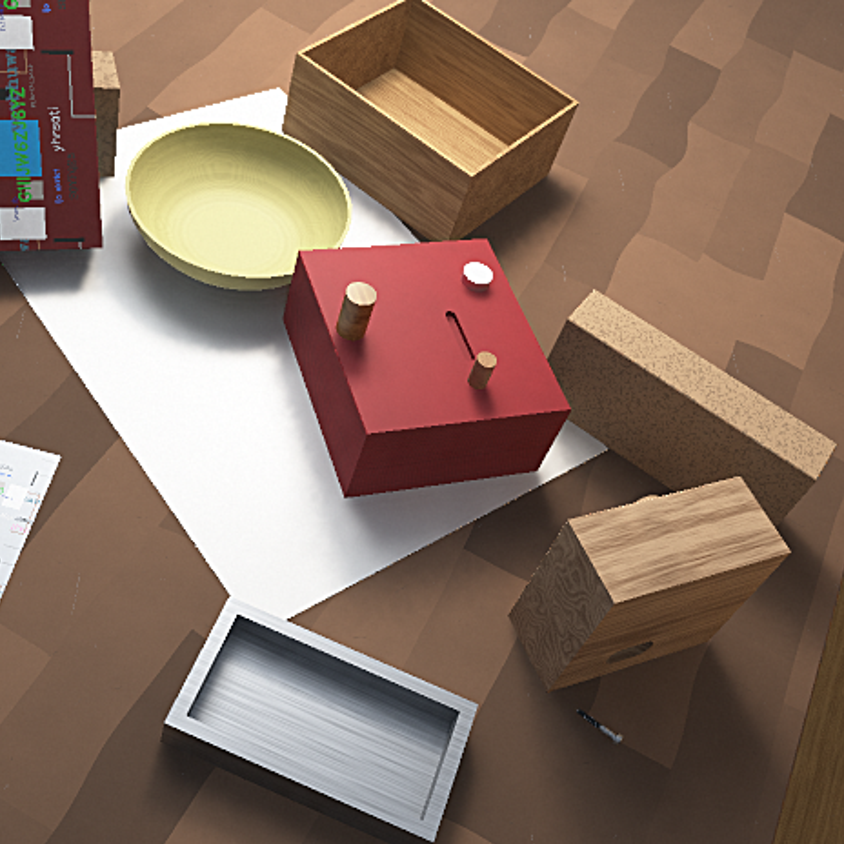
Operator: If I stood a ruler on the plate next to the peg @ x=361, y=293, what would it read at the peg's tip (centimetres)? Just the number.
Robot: 3.4
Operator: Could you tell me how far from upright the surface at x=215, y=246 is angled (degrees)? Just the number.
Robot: 90
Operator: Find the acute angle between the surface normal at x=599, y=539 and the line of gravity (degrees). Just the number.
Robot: 0
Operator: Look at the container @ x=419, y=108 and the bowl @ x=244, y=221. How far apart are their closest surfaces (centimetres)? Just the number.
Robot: 4.5
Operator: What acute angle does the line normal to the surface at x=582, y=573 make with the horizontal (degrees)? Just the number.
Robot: 0
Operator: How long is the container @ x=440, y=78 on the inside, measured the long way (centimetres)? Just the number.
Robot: 17.3
